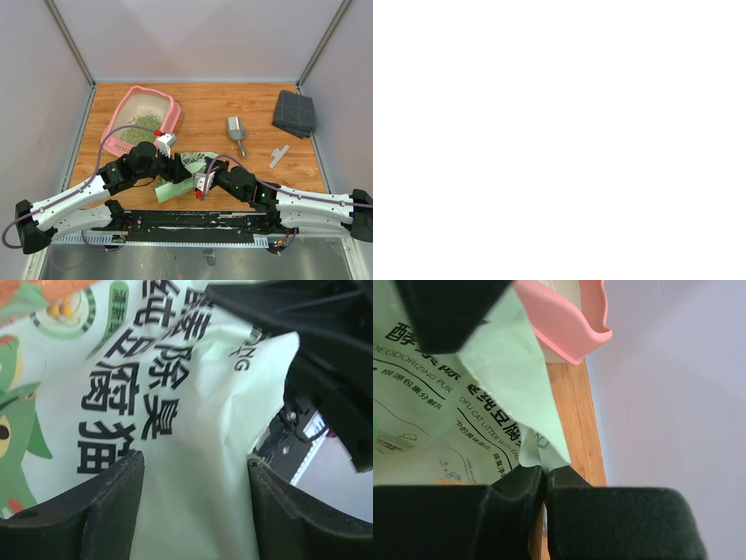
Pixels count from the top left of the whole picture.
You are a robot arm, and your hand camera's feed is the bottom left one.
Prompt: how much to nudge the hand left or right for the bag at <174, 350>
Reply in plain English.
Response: The off-center distance of the bag at <174, 350> from the gripper centerline is 1.0 cm left.

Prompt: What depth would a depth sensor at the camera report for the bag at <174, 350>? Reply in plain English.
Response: The z-distance from the camera to the bag at <174, 350> is 15.1 cm.

